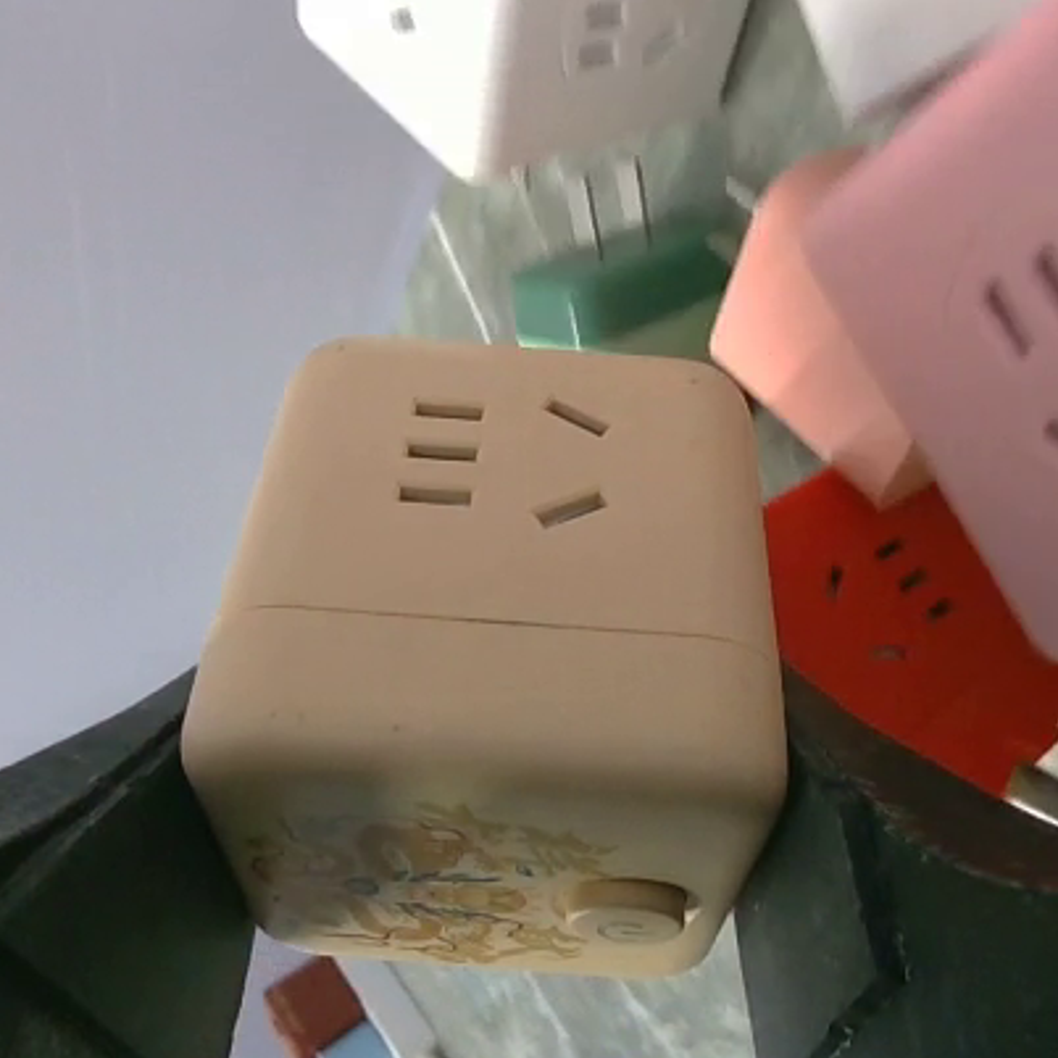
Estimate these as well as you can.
1. To decrease the gap between the red cube at column 898, row 604 and the white cube at column 517, row 11 by moving only the red cube at column 898, row 604, do I sweep it left or right in the image?
left
2. If the camera moved only as far as the beige cube at column 477, row 656 is away, would it still fall short of the red cube at column 898, row 604?
yes
3. If this photo were printed on thin paper and held up to a light, would the beige cube at column 477, row 656 look to the left or right of the red cube at column 898, row 604 when seen from the back?
right
4. Suppose a laser rangefinder on the camera measures both. Which reflection returns later, the beige cube at column 477, row 656 or the white cube at column 517, row 11?
the white cube
5. Reading the photo as a north-up map, which of the beige cube at column 477, row 656 or the white cube at column 517, row 11 would you reach first when walking in from its southern edge?
the beige cube
